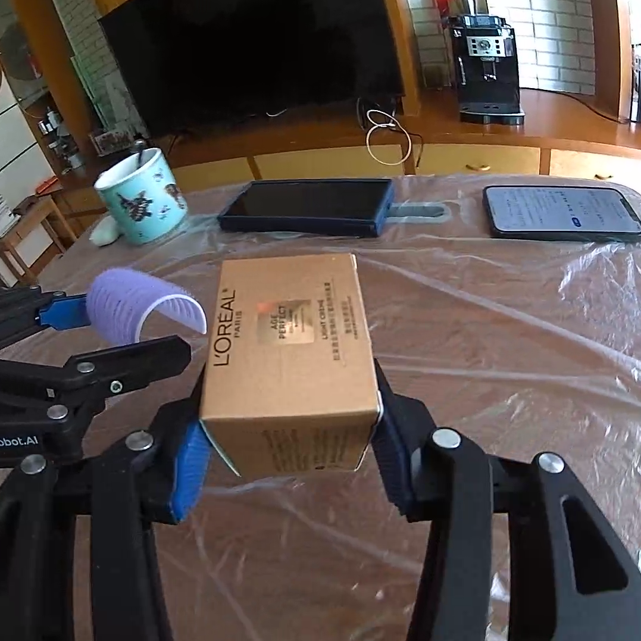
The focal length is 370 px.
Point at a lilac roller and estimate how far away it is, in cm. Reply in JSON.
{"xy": [124, 297], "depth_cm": 15.7}
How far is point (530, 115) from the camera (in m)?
0.981
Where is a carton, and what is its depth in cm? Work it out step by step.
Position in the image: (288, 391)
Endpoints: (205, 371), (372, 360)
Span in the image = sqrt((372 - 205)^2 + (371 - 360)^2) = 167 px
True span: about 4.3 cm
Distance = focal length * true span / span in the image = 370 * 4.3 / 167 = 9.5 cm
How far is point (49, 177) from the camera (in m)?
2.348
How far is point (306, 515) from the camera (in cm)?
14.8
